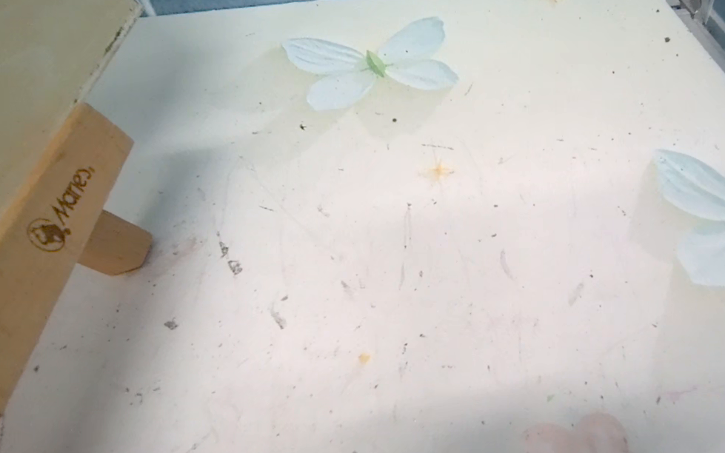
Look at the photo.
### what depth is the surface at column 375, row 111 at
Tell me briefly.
About 30 centimeters.

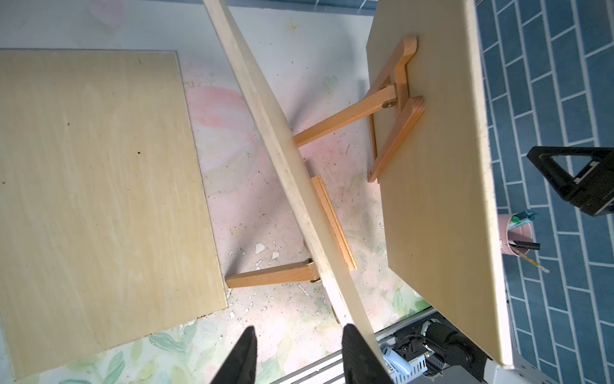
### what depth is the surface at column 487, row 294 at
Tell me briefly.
About 17 centimeters.

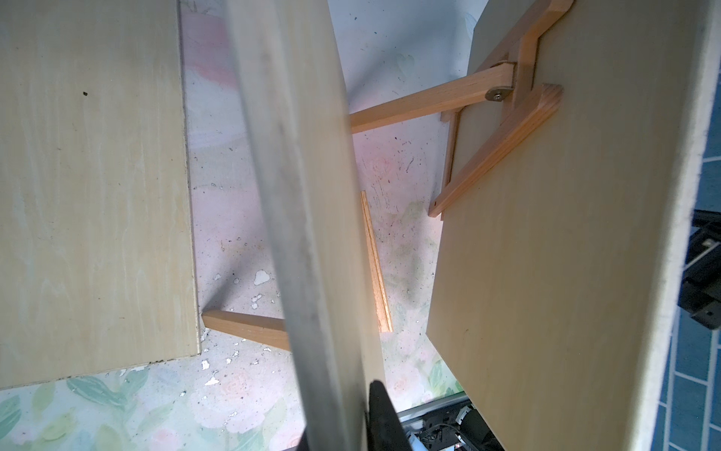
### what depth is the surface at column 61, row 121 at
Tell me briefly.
About 26 centimeters.

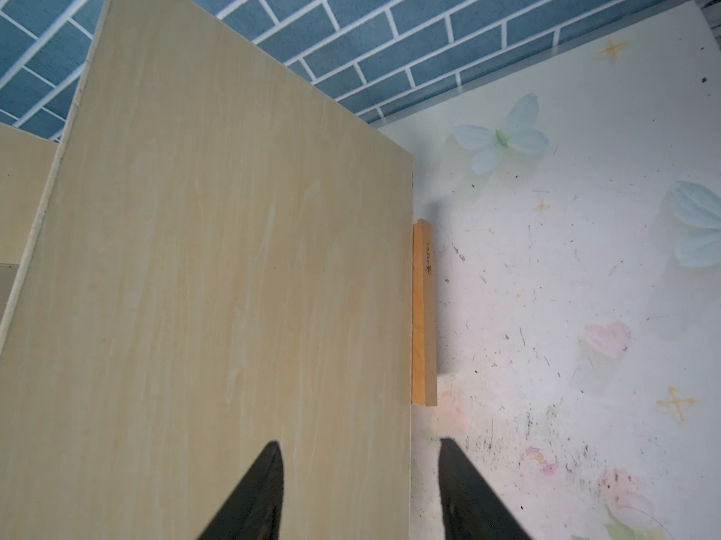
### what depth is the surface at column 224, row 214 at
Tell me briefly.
About 21 centimeters.

